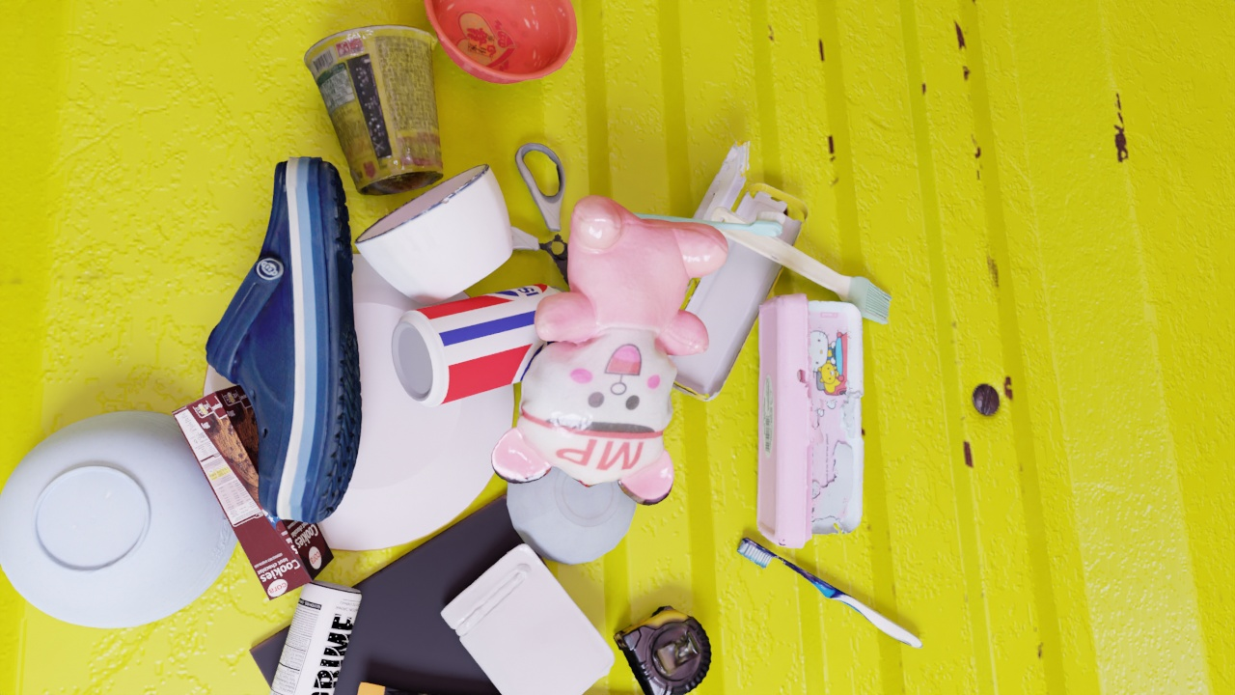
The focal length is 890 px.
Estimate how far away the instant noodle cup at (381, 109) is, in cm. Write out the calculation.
Edge pixels: (372, 26), (372, 194)
Actual span ~ 13.0 cm
Apparent span = 194 - 26 = 168 px
Depth = focal length * actual span / apparent span = 890 * 13.0 / 168 = 68.9 cm
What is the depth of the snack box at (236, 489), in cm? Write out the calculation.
Edge pixels: (205, 394), (305, 583)
Actual span ~ 14.7 cm
Apparent span = sqrt((305 - 205)**2 + (583 - 394)**2) = 214 px
Depth = focal length * actual span / apparent span = 890 * 14.7 / 214 = 61.1 cm
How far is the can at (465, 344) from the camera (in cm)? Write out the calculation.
Edge pixels: (393, 330), (560, 291)
Actual span ~ 12.8 cm
Apparent span = sqrt((560 - 393)**2 + (330 - 291)**2) = 171 px
Depth = focal length * actual span / apparent span = 890 * 12.8 / 171 = 66.6 cm
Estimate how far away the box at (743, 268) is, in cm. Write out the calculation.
Edge pixels: (773, 187), (676, 385)
Actual span ~ 18.4 cm
Apparent span = sqrt((773 - 676)**2 + (385 - 187)**2) = 220 px
Depth = focal length * actual span / apparent span = 890 * 18.4 / 220 = 74.4 cm
